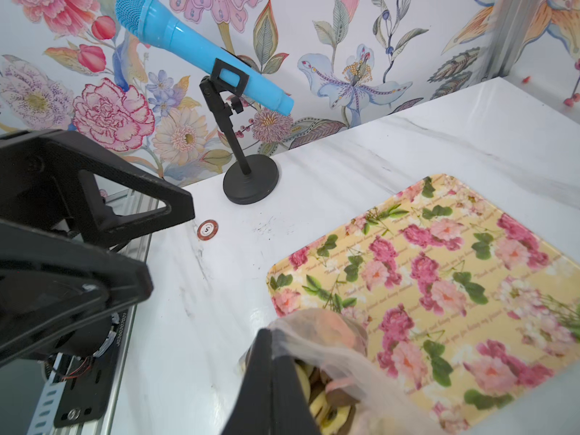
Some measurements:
(1) Estimate how far from the lens the blue microphone seen at (201, 49) is. [cm] Reply in plain English.
Solution: Close to 28.2 cm.
(2) Where along the depth axis is pixel (516, 138), counting from the camera, in cm? Reply in plain English.
Solution: I'd say 38.5 cm.
(3) how far is it the chip seen at (207, 230) to the blue microphone seen at (201, 49)
[cm] Reply in plain English.
Solution: Straight line: 25.6 cm.
(4) What's the depth to pixel (450, 111), in cm? Reply in plain English.
Solution: Looks like 44.6 cm.
(5) Report the point-to-point distance between pixel (290, 238) and pixel (483, 334). [cm] Reply in plain English.
Solution: About 23.6 cm, straight-line.
